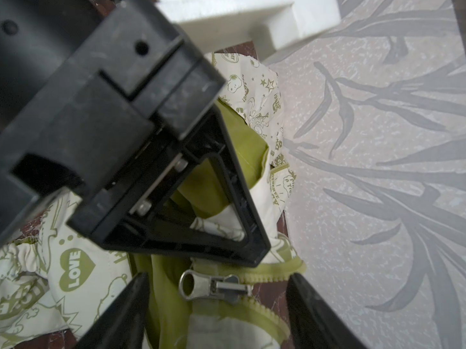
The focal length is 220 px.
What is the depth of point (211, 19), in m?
0.078
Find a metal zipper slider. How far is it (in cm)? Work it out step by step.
Position in the image: (215, 288)
Opposite edges: (179, 284), (251, 292)
Apparent span = √((251 - 179)² + (292 - 284)²) = 72 px
True span ≈ 3.7 cm
Depth = focal length × true span / apparent span = 220 × 3.7 / 72 = 11.3 cm
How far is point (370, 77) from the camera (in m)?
0.440
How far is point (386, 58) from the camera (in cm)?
42.1
